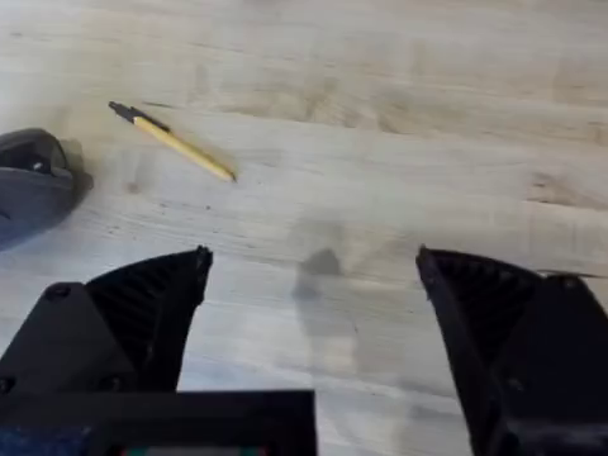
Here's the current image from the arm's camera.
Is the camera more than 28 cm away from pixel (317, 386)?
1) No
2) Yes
2
